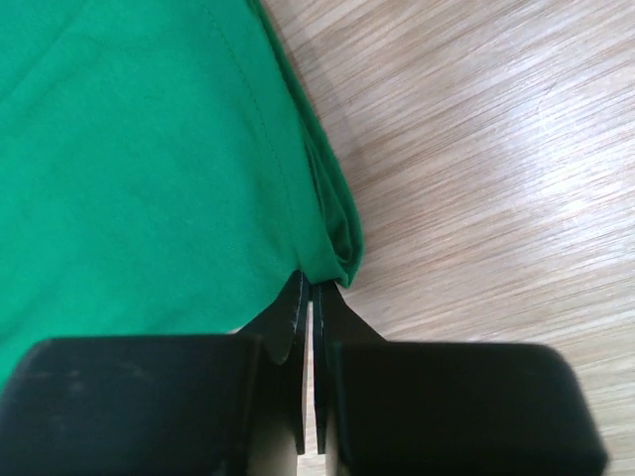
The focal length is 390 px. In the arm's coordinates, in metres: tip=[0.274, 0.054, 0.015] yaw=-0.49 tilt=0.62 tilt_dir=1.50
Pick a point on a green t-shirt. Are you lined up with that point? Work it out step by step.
Green t-shirt: pixel (173, 180)
Going straight down, the gripper lands at: (314, 280)
Offset right in the image ≈ -0.057 m
Offset up in the image ≈ 0.037 m
Image right, in the arm's axes = (cos(yaw), sin(yaw)) = (cos(-0.49), sin(-0.49)) = (0.882, -0.471)
Image up, in the arm's axes = (-sin(yaw), cos(yaw)) = (0.471, 0.882)
Move = offset right · image right + offset up · image up = -0.057 · (0.882, -0.471) + 0.037 · (0.471, 0.882) = (-0.033, 0.059) m
Goal = tip + move = (0.274, 0.054) + (-0.033, 0.059) = (0.241, 0.113) m
Length of the move = √((-0.033)² + 0.059²) = 0.068 m
Lined up (within 0.02 m)? 0.068 ≥ 0.02, so no
